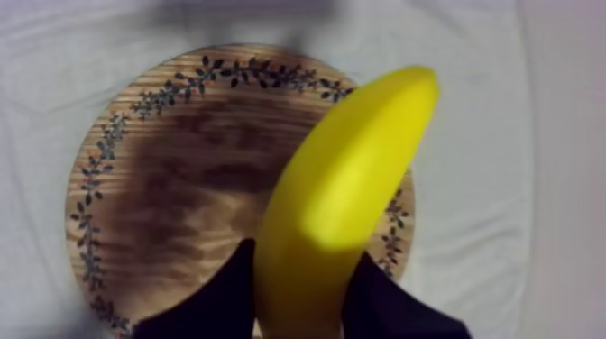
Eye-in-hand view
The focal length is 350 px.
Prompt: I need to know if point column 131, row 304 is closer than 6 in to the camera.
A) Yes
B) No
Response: B)

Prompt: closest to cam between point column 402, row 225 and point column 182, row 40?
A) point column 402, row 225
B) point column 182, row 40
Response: B)

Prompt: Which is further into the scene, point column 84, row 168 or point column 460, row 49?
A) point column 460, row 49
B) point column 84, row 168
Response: A)

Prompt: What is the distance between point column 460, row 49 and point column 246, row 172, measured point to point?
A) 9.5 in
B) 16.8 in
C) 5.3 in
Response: A)

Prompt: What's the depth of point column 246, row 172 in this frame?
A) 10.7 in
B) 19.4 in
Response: A)

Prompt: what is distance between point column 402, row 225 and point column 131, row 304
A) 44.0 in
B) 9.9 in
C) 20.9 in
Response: B)

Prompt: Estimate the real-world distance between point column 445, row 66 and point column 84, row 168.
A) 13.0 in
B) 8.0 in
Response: A)

